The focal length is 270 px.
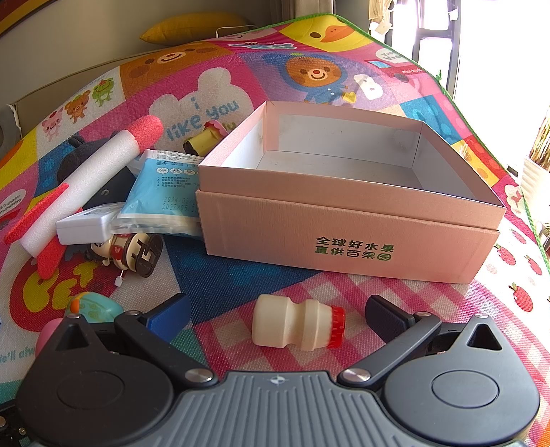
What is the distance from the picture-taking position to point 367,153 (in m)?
0.313

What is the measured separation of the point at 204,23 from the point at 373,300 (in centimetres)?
104.3

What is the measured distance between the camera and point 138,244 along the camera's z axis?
16.6 centimetres

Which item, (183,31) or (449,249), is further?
(183,31)

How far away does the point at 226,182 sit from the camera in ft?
0.489

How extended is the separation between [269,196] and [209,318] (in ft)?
0.259

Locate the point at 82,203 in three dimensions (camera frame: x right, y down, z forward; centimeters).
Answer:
(-16.1, -1.9, 18.1)

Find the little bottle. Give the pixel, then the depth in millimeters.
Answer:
(297, 325), 117 millimeters

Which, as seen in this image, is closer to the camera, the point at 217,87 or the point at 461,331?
the point at 461,331

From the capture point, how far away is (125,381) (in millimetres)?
47

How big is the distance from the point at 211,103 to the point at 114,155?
0.201 m

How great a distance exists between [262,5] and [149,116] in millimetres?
1100

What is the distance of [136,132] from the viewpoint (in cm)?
20.4

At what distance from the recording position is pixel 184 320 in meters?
0.124

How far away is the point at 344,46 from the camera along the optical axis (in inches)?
18.73

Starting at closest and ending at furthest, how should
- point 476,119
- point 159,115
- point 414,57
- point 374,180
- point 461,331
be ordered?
point 461,331 → point 374,180 → point 159,115 → point 476,119 → point 414,57

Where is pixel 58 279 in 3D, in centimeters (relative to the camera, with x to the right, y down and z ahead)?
(-17.6, 4.3, 16.0)

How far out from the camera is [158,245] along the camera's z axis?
0.179 m
